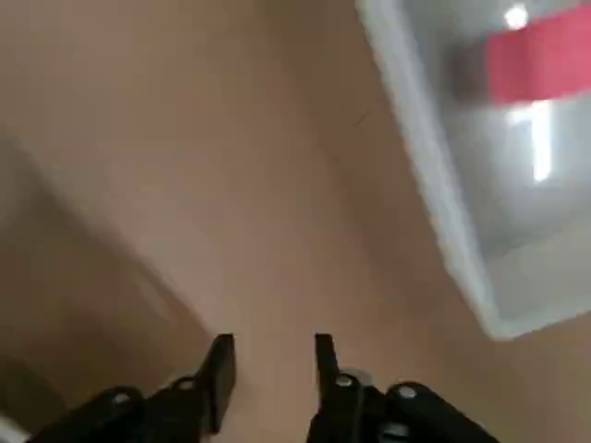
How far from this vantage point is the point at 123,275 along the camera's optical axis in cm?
37.0

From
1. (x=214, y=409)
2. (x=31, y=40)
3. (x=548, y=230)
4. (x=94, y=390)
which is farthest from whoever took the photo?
(x=94, y=390)

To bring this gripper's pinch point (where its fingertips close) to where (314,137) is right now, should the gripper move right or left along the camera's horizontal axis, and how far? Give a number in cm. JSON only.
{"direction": "right", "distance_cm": 2.5}

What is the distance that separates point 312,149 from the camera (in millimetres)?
330

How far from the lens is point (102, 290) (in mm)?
375

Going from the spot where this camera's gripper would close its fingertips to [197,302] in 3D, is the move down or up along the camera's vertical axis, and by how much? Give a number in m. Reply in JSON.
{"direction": "down", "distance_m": 0.030}

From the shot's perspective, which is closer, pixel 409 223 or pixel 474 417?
pixel 409 223

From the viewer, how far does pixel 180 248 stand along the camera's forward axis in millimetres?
361

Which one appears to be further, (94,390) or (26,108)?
(94,390)

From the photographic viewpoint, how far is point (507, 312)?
0.297 meters

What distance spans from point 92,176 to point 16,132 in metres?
0.075

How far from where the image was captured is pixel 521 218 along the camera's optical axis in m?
0.353

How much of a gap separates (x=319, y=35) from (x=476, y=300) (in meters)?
0.252

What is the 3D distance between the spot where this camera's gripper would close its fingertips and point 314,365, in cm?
27.7

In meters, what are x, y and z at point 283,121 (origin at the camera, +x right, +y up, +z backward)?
(-0.012, 0.092, -0.321)

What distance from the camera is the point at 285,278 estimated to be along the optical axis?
37.2 cm

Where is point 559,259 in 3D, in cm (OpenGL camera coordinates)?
(24.3, -3.4, -32.9)

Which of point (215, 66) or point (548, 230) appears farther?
point (548, 230)

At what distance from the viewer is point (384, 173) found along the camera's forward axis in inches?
13.26

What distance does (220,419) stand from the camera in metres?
0.127

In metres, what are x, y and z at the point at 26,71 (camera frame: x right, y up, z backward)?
(-0.233, 0.131, -0.307)

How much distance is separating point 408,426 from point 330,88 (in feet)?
0.914

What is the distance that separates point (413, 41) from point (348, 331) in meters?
0.292

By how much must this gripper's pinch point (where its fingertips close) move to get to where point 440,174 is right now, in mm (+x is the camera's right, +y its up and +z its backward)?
(108, 88, -93)

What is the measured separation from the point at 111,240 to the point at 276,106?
0.211 m

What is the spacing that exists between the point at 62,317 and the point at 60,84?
0.242 m

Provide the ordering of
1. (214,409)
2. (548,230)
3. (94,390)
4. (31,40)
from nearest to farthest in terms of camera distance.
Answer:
1. (214,409)
2. (31,40)
3. (548,230)
4. (94,390)
